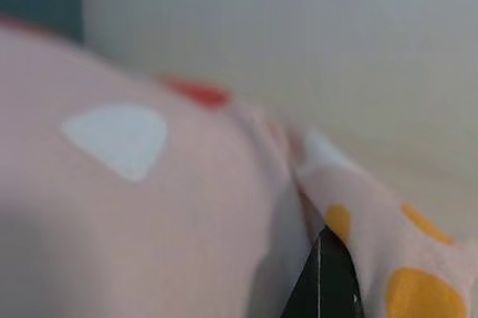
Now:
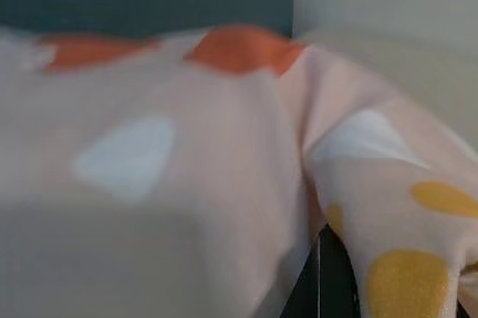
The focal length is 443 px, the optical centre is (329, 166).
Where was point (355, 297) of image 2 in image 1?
on the gripper
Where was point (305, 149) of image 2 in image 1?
moved
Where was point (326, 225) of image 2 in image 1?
on the gripper
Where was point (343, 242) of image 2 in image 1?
on the gripper
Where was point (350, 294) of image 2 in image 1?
on the gripper
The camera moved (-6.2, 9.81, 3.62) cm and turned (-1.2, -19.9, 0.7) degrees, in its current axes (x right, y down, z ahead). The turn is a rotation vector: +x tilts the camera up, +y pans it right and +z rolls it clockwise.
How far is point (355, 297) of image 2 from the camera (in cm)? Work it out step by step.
Match in image 1: it moves with the camera, so can't triangulate
Estimated depth ~ 7.1 cm
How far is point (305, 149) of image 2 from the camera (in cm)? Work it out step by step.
Match in image 1: it moved, so can't triangulate
Estimated depth ~ 11.3 cm
